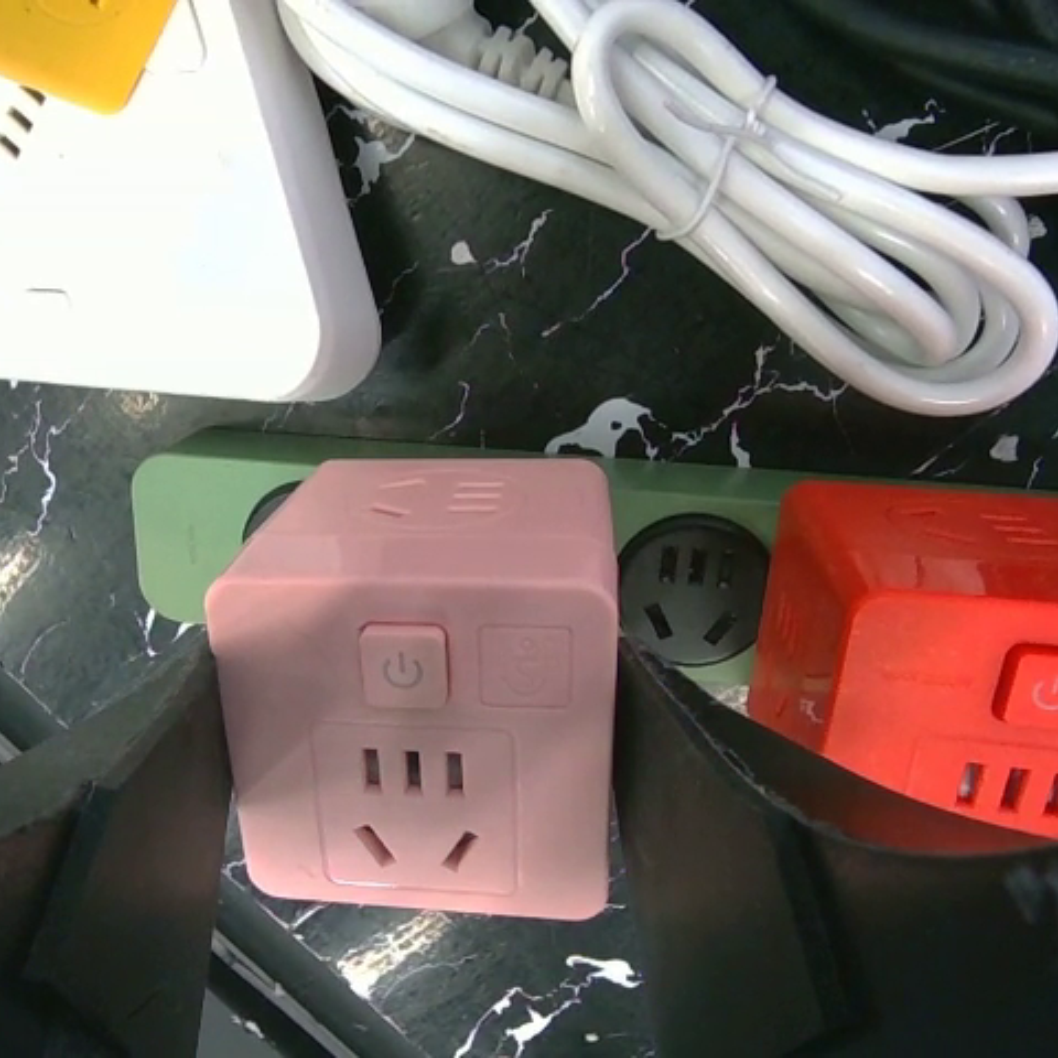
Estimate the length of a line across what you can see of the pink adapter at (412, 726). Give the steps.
Actual span ≈ 7.8 cm
Opposite edges: (412, 461), (412, 907)
Span in the image = 907 - 461 = 446 px
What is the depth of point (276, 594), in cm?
12.0
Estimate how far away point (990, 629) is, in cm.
12.6
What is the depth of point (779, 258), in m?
0.17
